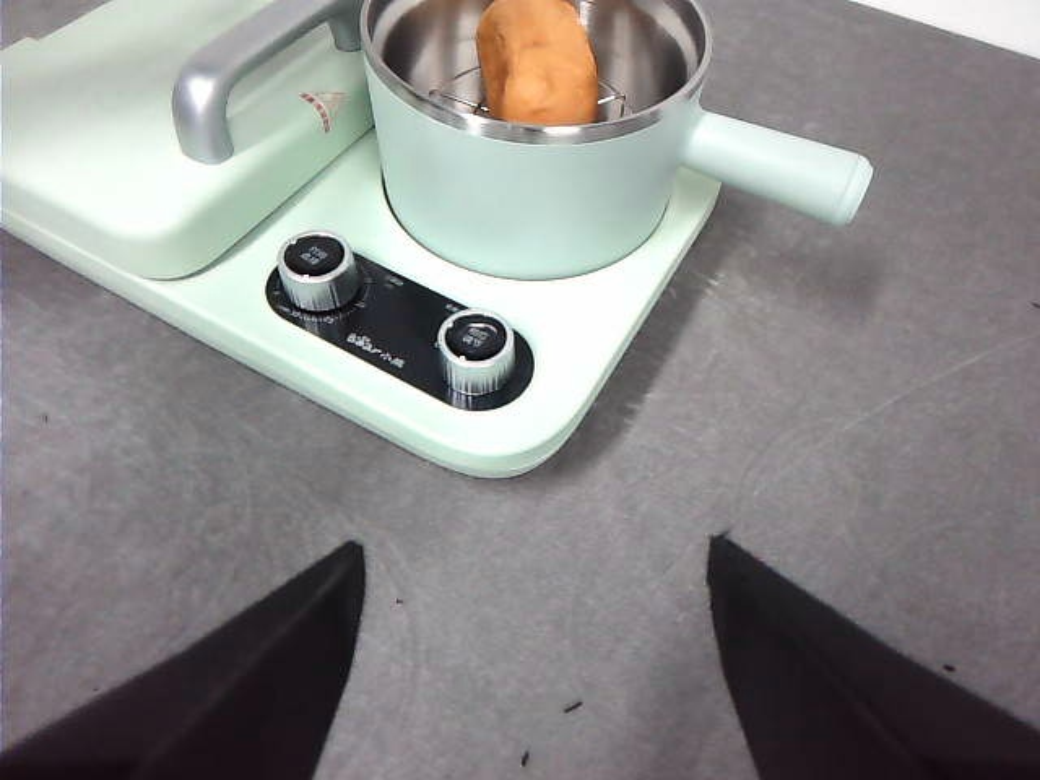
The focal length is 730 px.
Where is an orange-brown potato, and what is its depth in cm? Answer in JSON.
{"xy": [537, 60], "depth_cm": 32.3}
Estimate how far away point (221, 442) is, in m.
0.361
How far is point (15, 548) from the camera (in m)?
0.325
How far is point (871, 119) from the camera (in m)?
0.544
